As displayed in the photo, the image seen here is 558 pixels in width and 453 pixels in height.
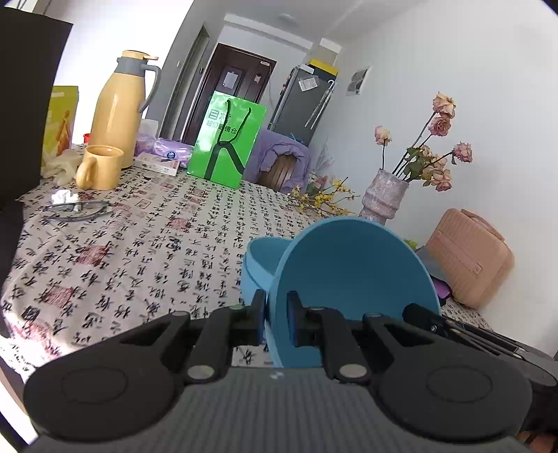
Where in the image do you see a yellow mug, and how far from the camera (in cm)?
(99, 167), 43.4 cm

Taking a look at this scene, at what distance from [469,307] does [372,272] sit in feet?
2.529

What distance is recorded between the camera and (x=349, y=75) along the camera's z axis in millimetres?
2583

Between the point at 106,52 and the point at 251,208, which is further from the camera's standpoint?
the point at 106,52

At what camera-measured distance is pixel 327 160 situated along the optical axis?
2.558 meters

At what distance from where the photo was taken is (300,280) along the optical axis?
0.634ft

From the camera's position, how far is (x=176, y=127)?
4107mm

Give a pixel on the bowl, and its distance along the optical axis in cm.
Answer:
(352, 279), 20.9 cm

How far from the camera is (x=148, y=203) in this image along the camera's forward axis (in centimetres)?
50.1

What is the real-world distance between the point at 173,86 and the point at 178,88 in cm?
44.6

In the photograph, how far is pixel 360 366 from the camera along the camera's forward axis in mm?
61

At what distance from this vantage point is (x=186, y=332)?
0.274 ft

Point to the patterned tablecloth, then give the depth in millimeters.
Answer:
(140, 237), 386 millimeters

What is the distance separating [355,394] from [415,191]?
138.4cm

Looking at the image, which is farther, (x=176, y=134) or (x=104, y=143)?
(x=176, y=134)

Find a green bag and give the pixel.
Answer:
[227,139]

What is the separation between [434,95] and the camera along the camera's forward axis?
1.169 m

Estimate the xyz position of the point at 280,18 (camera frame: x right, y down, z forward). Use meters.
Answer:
(0.038, -3.447, 3.153)

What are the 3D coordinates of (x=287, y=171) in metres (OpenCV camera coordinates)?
(0.053, -0.342, 1.449)

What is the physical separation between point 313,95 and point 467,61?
2390 mm

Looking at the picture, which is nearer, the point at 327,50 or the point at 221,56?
the point at 327,50

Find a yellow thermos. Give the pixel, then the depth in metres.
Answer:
[120, 105], 0.504 metres
